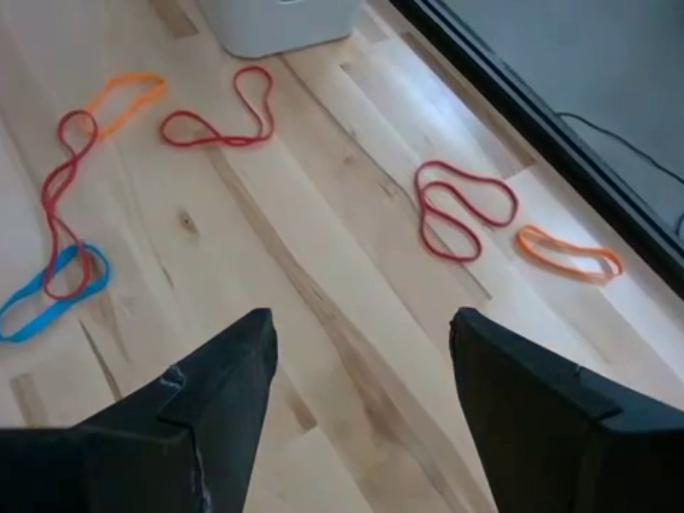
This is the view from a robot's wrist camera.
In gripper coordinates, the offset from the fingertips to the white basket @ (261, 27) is 2.4 inches to the left, 3.7 inches up and 11.9 inches forward.
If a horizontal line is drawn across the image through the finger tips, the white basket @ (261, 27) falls above it.
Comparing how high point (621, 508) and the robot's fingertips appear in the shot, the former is lower.
